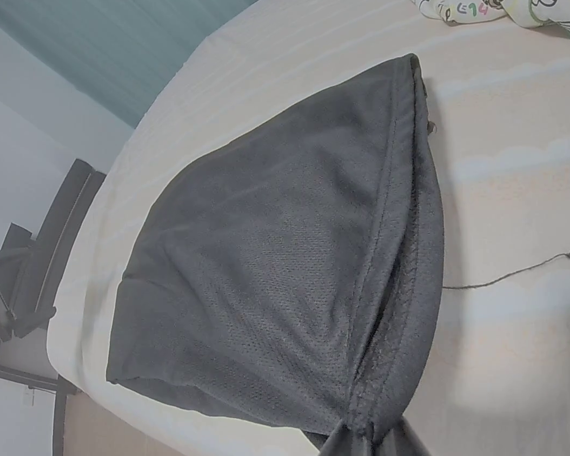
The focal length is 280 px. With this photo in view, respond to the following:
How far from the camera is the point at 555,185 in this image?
92 mm

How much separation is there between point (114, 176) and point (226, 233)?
75.7 centimetres

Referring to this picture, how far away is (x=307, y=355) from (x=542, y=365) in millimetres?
97

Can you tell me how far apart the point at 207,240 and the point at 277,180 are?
0.064 meters

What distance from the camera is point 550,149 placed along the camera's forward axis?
10.1 centimetres

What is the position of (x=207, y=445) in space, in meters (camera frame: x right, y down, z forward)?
(-0.062, 0.142, 0.159)

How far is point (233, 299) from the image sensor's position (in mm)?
157

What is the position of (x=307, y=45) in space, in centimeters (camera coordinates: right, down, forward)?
(1.9, -25.1, 35.9)

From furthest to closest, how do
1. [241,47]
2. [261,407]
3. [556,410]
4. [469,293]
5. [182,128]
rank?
[241,47] → [182,128] → [261,407] → [469,293] → [556,410]

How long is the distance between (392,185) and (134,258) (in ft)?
0.874

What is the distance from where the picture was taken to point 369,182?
0.142m

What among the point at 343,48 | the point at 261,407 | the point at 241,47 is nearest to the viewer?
the point at 261,407

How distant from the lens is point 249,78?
42.0 cm

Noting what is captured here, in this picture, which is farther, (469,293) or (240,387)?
(240,387)

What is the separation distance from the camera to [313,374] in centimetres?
10.9

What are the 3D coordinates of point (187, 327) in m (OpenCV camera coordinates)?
(-0.065, 0.062, 0.177)

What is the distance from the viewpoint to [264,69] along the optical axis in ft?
1.312

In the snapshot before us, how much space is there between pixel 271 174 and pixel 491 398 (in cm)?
17.9

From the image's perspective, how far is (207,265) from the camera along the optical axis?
0.610 ft

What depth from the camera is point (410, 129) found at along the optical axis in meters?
0.137

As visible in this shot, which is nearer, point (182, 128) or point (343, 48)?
point (343, 48)

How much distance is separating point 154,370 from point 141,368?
0.023 metres
